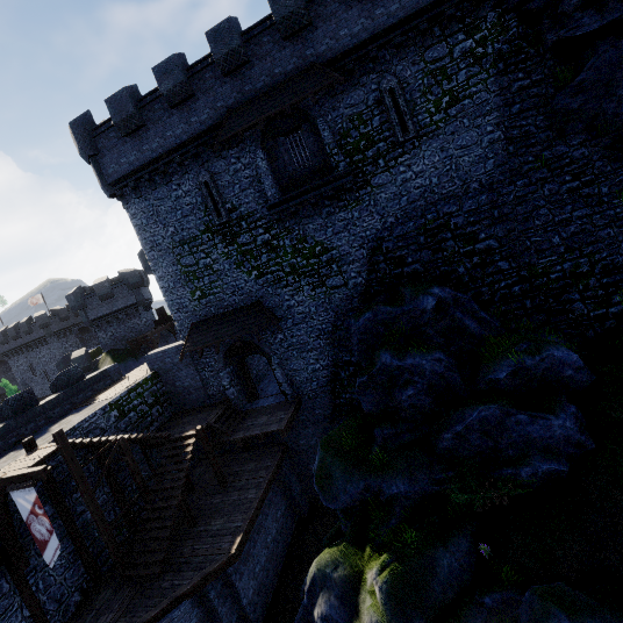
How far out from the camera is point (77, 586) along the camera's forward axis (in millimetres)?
14374

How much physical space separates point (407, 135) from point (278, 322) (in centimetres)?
1010

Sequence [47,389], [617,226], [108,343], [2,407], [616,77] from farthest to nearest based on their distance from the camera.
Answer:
[47,389], [108,343], [2,407], [617,226], [616,77]

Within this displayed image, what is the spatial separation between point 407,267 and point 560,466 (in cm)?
863

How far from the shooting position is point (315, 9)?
47.7ft

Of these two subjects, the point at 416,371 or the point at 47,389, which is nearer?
the point at 416,371

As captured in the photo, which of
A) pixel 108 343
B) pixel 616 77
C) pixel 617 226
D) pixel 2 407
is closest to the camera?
pixel 616 77

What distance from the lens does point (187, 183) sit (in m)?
18.1

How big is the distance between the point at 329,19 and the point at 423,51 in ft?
13.2

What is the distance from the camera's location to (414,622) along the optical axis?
37.9 feet

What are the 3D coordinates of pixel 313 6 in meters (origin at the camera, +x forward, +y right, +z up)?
(14.53, 0.04, 12.41)

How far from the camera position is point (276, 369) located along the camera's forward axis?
19533 millimetres

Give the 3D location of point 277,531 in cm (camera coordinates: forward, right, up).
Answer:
(1859, -174, -1067)

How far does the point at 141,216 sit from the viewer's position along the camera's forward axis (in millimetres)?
19172

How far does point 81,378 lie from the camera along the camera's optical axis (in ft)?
68.5

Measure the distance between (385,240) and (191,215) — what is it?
9793 millimetres

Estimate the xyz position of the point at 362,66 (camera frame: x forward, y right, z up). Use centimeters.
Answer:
(1512, 206, 1018)

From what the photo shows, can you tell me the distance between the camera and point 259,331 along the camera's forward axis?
19439 mm

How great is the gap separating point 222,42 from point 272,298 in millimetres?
11552

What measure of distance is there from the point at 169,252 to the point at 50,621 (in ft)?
50.9

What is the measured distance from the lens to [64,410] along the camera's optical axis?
19.2m

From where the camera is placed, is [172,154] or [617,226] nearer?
[617,226]
